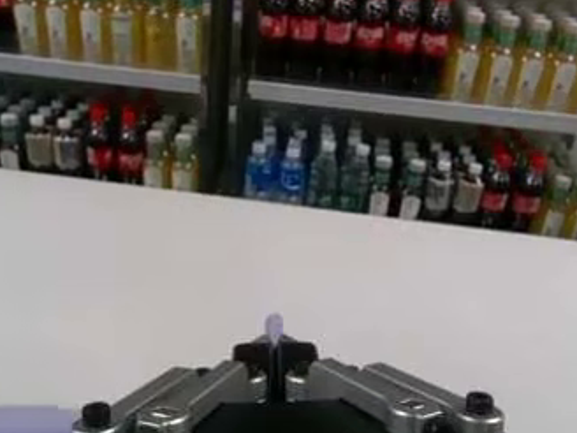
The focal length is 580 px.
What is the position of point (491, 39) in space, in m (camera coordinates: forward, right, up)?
(1.303, 0.451, 0.390)

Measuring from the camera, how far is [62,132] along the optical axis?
4.554 ft

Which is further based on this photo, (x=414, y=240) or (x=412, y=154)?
(x=412, y=154)

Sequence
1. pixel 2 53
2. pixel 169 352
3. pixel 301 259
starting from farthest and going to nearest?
1. pixel 2 53
2. pixel 301 259
3. pixel 169 352

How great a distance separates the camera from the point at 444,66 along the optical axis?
4.389 feet

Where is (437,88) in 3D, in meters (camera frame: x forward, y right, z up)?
(1.359, 0.345, 0.294)

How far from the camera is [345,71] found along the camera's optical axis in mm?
1349

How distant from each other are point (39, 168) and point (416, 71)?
94.4 centimetres

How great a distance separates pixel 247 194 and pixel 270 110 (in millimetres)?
262

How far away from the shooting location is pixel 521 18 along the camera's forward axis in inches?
52.06

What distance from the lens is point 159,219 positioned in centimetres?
52.8

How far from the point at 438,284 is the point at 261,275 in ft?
0.485

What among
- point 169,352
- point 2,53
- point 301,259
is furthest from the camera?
point 2,53

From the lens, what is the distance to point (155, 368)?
1.170ft

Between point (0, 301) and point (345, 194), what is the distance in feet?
3.581

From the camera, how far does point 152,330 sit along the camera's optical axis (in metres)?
0.390

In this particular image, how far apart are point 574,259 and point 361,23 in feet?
2.945

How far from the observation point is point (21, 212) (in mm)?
509

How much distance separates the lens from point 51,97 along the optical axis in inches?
60.92

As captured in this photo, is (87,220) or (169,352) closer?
(169,352)

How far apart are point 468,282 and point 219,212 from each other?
23.7cm

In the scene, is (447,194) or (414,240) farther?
(447,194)

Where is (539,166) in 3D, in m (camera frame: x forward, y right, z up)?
(1.386, 0.600, 0.118)
